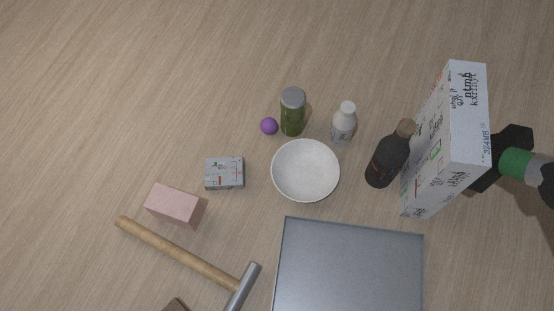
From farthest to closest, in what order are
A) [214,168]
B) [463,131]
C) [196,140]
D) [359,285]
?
[196,140] → [214,168] → [359,285] → [463,131]

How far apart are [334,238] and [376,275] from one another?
0.352 ft

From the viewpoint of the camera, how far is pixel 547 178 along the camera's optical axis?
25.52 inches

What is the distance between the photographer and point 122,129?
94.7cm

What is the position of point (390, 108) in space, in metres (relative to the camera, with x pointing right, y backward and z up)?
(0.266, -0.959, 0.109)

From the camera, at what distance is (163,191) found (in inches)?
31.62

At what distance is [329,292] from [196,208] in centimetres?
30.6

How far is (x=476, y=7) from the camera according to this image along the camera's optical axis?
1082mm

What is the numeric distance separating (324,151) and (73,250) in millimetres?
561

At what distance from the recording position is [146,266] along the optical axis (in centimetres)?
82.0

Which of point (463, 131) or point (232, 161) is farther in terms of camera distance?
point (232, 161)

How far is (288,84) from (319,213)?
330 millimetres

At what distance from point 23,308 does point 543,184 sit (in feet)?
3.154

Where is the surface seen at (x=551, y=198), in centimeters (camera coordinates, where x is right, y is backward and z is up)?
(43.4, -64.7, -6.8)

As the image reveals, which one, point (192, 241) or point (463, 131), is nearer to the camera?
point (463, 131)

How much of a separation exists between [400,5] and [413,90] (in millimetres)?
265

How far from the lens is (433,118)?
706mm

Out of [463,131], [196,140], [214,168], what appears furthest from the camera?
[196,140]

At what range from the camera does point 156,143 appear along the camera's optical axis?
931mm

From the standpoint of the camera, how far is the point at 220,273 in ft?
2.593

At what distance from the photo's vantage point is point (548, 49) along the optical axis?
1.023 metres

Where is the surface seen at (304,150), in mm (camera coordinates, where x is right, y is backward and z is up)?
(61, -906, 12)
